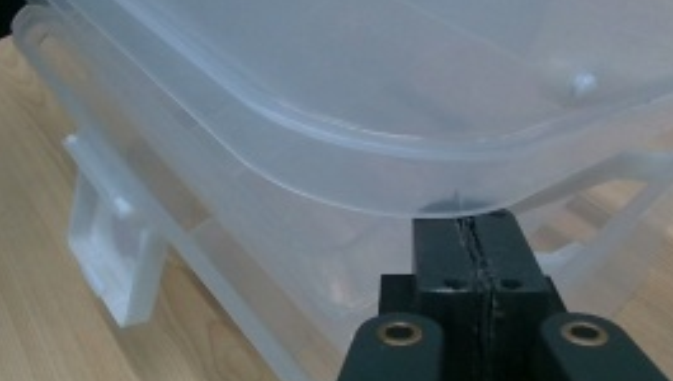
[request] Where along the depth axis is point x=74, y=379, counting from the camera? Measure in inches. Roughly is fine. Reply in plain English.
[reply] Looks like 11 inches.
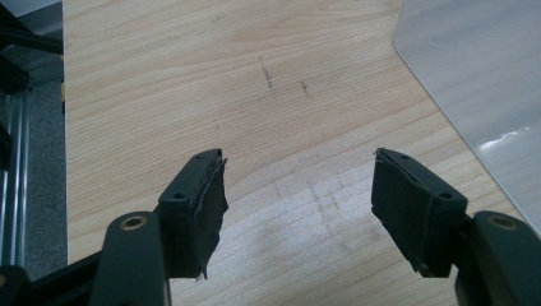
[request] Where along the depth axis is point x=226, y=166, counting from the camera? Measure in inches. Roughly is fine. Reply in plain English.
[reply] Looks like 7 inches.
